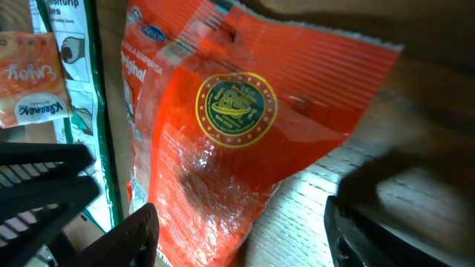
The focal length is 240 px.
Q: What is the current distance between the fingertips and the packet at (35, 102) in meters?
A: 0.206 m
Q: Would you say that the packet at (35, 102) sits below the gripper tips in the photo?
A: no
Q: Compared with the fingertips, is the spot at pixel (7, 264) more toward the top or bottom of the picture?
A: bottom
